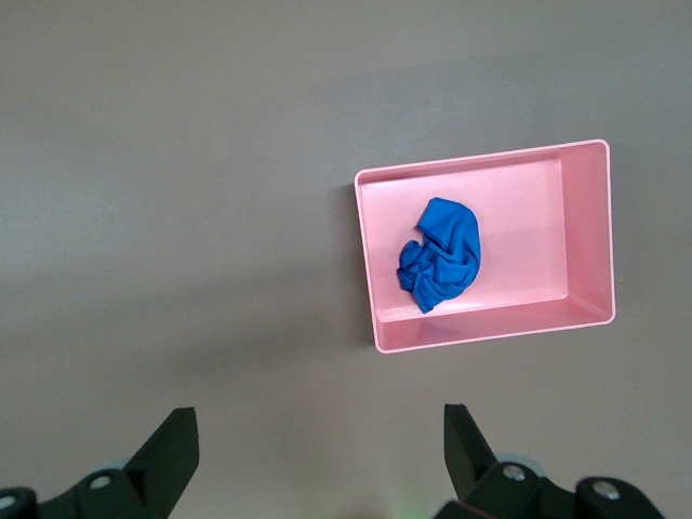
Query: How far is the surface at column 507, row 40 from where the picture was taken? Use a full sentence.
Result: The distance between the lens and the surface at column 507, row 40 is 0.584 m.
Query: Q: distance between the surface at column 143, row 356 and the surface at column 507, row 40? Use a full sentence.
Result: distance from the surface at column 143, row 356 to the surface at column 507, row 40 is roughly 0.720 m
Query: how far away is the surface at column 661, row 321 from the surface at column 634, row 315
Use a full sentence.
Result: The direct distance between the surface at column 634, row 315 and the surface at column 661, row 321 works out to 0.045 m.
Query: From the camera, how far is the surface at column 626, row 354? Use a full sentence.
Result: The z-distance from the camera to the surface at column 626, row 354 is 0.659 m.
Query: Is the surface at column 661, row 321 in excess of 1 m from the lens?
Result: nope
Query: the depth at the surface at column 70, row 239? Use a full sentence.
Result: The distance between the lens and the surface at column 70, row 239 is 0.628 m.
